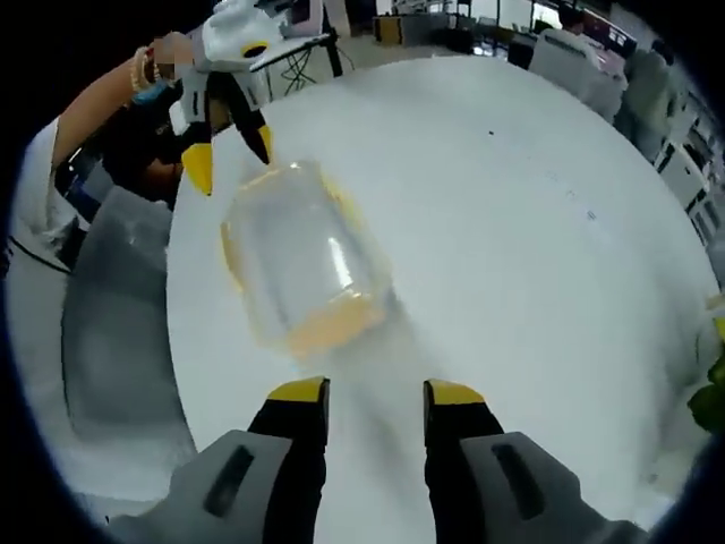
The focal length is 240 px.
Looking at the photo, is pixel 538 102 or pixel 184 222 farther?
pixel 538 102

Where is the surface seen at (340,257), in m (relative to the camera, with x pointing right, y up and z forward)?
(-0.033, 0.019, 0.251)

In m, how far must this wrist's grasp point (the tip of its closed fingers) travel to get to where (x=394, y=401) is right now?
0.078

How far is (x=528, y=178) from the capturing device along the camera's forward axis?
26.7 cm

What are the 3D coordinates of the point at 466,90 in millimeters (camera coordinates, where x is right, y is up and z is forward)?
(219, 433, 405)

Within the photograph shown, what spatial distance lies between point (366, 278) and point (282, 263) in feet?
0.327

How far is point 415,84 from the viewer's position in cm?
43.2

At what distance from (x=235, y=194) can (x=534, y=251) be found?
1.422ft

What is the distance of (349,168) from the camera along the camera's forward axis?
1.021ft

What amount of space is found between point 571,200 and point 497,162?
12.6 centimetres

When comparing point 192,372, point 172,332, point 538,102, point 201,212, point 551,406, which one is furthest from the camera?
point 538,102

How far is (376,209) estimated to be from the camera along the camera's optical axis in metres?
0.272

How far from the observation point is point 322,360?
0.208 meters

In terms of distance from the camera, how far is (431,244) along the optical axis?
243 mm

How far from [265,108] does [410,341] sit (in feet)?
2.211

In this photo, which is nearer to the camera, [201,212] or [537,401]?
[537,401]

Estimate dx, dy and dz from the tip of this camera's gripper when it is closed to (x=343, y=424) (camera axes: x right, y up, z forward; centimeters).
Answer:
(-3.6, -7.5, 5.3)

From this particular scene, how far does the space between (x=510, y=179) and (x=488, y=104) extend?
256 millimetres

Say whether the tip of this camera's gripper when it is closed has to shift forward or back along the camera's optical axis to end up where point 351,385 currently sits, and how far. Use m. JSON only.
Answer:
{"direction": "forward", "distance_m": 0.068}

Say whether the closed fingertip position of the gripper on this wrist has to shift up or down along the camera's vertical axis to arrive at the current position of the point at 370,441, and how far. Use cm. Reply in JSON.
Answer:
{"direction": "down", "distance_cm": 8.8}

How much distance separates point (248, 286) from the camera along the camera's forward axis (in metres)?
0.253

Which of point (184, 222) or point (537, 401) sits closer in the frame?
point (537, 401)

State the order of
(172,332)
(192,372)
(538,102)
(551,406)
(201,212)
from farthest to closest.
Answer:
(538,102) > (201,212) > (172,332) > (192,372) > (551,406)

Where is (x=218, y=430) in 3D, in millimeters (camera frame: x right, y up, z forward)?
(-171, -172, 184)

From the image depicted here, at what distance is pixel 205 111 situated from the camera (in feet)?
0.464

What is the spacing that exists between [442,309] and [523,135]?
36.6 cm

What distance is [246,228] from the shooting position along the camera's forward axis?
0.293m
